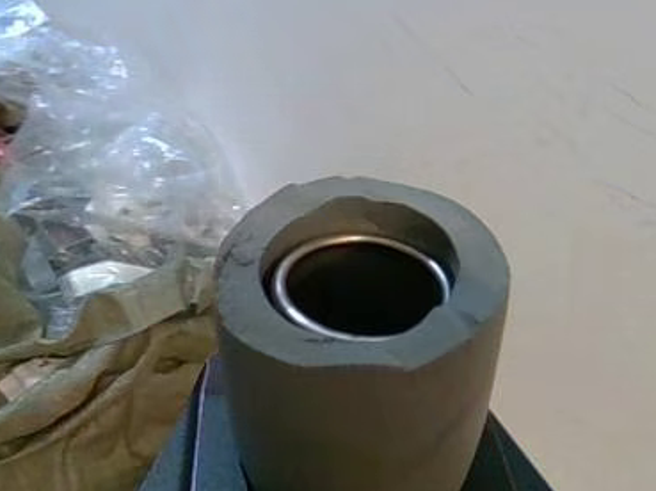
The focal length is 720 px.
Input: Would you say the surface at (130, 73) sits under 50 centimetres away from the camera? Answer yes or no.
Output: No.
Input: Find the depth of the surface at (456, 426). (in centimeters)
Output: ~6 centimetres.
Input: Calculate the distance from the surface at (112, 150) to the surface at (456, 426). (in centimeters)
Output: ~80 centimetres.
Input: I need the actual distance from the surface at (153, 280) to the surface at (130, 73), not the on-screen one. (in centimeters)
Output: ~35 centimetres.
Input: Quick check: how far is the surface at (198, 143) from the surface at (205, 111)? (in centimeters)
Output: ~5 centimetres.
Input: Between the surface at (205, 111) and the surface at (153, 280), which is nearer the lens?
Output: The surface at (153, 280).
Input: Compute the depth of the surface at (112, 150) in camera coordinates. (in centimeters)
Output: ~81 centimetres.
Input: camera to the surface at (198, 143) distance pls
(in centimeters)
Output: ~86 centimetres.
